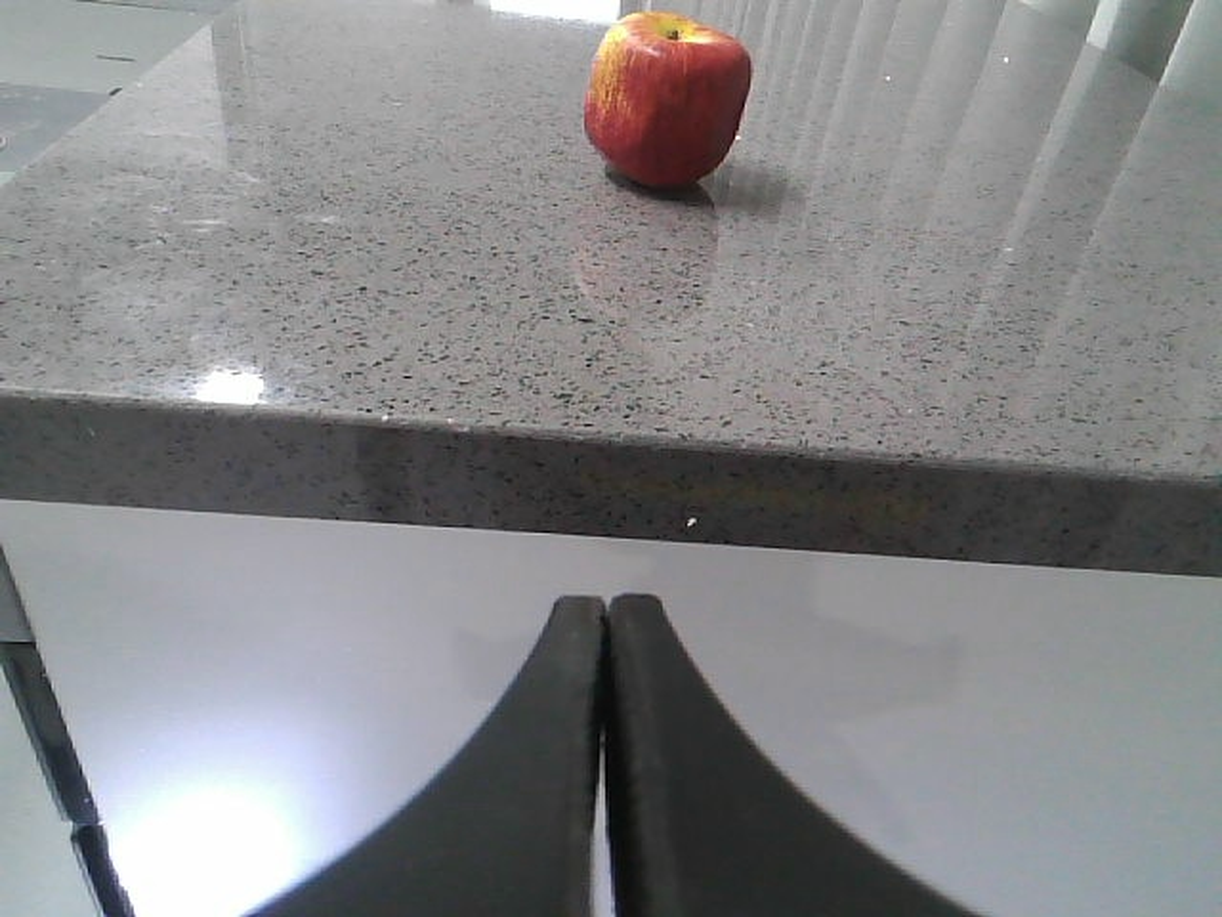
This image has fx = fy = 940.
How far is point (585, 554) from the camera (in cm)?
28.9
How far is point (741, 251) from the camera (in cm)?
38.7
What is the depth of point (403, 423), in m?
0.267
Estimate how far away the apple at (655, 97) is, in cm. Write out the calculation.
Physical size ~ 6.6 cm
Endpoints: (590, 79), (737, 121)
Size in the image = sqrt((737 - 590)**2 + (121 - 79)**2) = 153 px
Depth = focal length * physical size / size in the image = 940 * 6.6 / 153 = 40.5 cm
